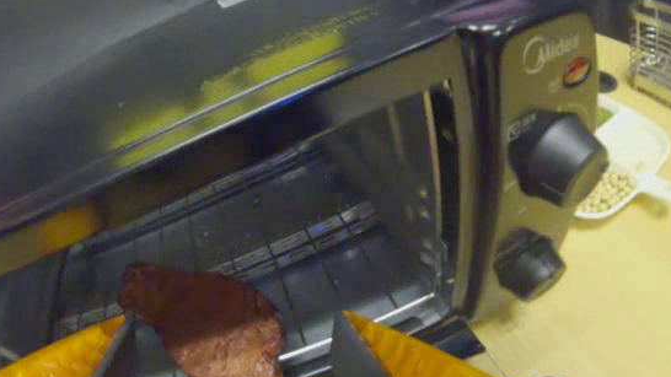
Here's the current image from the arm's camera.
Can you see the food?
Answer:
yes
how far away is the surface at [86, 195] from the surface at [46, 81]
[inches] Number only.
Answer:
15
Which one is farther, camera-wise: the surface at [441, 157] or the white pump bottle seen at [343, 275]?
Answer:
not in this picture
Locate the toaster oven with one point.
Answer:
[225, 125]
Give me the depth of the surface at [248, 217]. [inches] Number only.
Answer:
11
